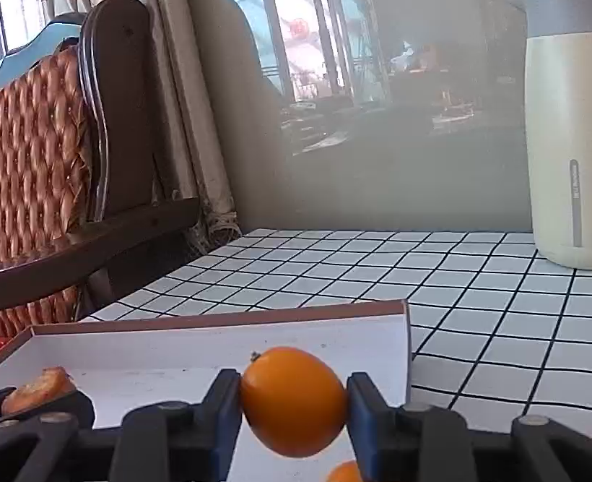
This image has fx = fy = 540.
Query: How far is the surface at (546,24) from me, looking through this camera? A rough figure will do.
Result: Somewhere near 42 centimeters.
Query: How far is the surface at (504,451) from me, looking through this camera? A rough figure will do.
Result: Somewhere near 9 centimeters.
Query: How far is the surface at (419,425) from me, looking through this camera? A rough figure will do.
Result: Somewhere near 9 centimeters.
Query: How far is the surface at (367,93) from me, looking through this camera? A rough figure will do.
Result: Somewhere near 68 centimeters.
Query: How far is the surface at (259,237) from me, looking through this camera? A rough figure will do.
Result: Somewhere near 77 centimeters.
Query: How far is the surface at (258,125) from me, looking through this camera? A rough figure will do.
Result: Somewhere near 80 centimeters.
